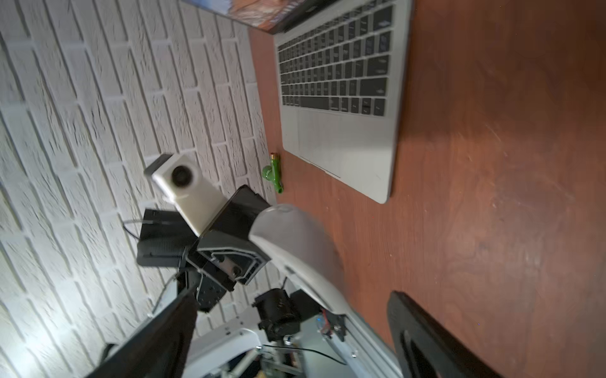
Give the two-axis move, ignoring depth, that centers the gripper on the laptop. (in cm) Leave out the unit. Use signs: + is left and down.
-5.3, -11.7

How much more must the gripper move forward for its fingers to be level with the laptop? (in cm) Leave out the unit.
22.8

